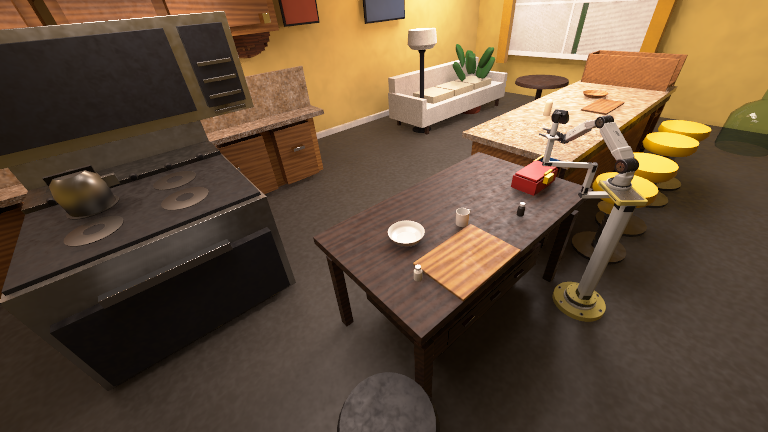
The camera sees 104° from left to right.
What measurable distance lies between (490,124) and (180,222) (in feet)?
9.509

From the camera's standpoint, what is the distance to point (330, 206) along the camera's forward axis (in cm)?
385.9

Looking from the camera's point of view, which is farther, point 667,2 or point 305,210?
point 667,2

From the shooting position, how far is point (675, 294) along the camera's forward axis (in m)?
2.450

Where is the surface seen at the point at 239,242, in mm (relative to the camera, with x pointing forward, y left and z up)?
(2258, 1072, -197)

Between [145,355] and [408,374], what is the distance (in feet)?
6.012

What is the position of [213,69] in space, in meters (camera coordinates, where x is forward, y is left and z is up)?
(1.817, 1.018, 0.874)

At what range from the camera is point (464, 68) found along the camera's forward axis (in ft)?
21.527

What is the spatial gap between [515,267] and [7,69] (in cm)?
293.0

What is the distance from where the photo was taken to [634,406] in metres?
1.832

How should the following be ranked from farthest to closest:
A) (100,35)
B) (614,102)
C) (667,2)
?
(667,2)
(614,102)
(100,35)

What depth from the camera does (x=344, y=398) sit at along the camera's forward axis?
6.502 ft

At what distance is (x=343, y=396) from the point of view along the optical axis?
199.2 cm

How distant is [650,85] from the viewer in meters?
3.738

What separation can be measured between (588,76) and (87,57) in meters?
5.171

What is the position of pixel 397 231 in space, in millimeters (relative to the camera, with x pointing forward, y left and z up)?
(1892, -84, -96)

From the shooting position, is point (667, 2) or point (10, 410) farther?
point (667, 2)

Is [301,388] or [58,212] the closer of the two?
[301,388]

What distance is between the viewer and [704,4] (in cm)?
460.7

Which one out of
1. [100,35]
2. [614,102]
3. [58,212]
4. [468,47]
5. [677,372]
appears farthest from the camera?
[468,47]

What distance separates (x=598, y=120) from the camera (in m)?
1.953

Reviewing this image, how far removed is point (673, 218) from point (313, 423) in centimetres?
394.1

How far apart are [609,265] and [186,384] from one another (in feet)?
11.637
